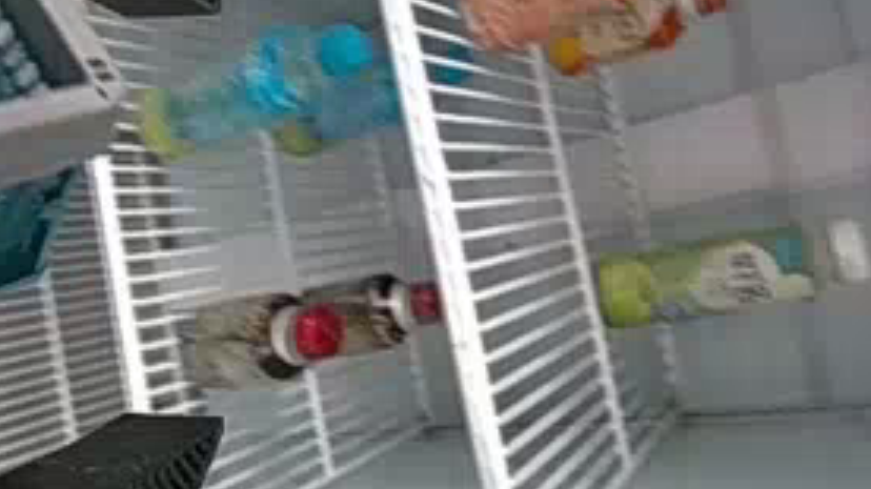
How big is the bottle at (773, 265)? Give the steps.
Actual size ≈ 17.1 cm
Opposite edges: (602, 297), (866, 249)
Size in the image = √((866 − 602)² + (297 − 249)²) = 268 px
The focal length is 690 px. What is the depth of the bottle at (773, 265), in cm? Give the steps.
Depth = focal length × actual size / size in the image = 690 × 17.1 / 268 = 44.0 cm
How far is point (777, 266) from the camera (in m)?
0.436
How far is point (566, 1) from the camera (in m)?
0.390
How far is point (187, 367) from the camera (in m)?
0.509
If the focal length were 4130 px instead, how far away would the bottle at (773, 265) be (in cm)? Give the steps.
Depth = focal length × actual size / size in the image = 4130 × 17.1 / 268 = 263.5 cm
